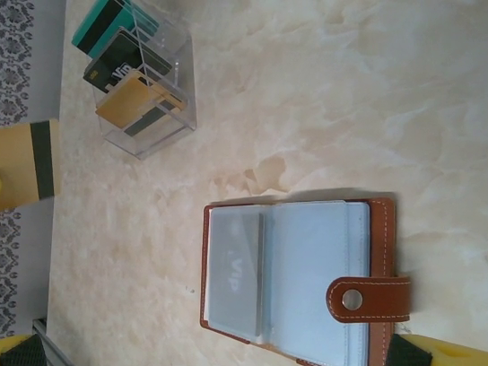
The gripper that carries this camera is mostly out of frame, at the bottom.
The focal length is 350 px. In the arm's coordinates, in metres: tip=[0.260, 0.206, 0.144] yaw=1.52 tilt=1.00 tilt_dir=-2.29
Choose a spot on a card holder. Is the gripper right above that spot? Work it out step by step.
Card holder: at (385, 291)
Spot straight below the gripper: (406, 307)
Gap right in the image ~ -0.005 m
Gap up in the image ~ 0.007 m
Image right, in the arm's axes = (cos(yaw), sin(yaw)) = (cos(1.52), sin(1.52)) = (0.051, 0.999)
Image up, in the arm's axes = (-sin(yaw), cos(yaw)) = (-0.999, 0.051)
Move = gap right * image right + gap up * image up = -0.005 * (0.051, 0.999) + 0.007 * (-0.999, 0.051) = (-0.007, -0.005) m
Target = tip + move = (0.260, 0.206) + (-0.007, -0.005) = (0.253, 0.201) m
Distance to move = sqrt((-0.007)**2 + (-0.005)**2) = 0.009 m
Lined up (within 0.02 m)? 0.009 < 0.02, so yes
